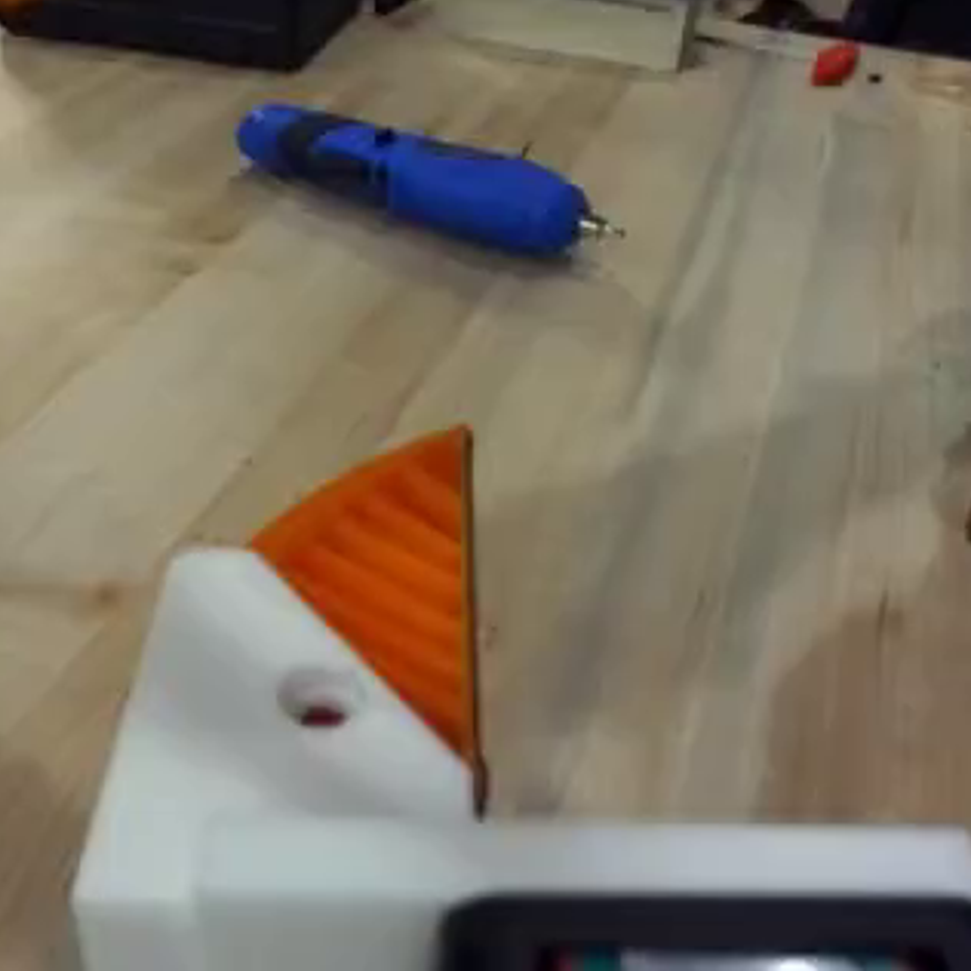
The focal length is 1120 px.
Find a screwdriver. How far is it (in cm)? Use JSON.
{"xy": [496, 201], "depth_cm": 56.4}
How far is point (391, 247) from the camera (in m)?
0.590
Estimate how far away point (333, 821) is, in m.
0.111
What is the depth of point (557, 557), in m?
0.410
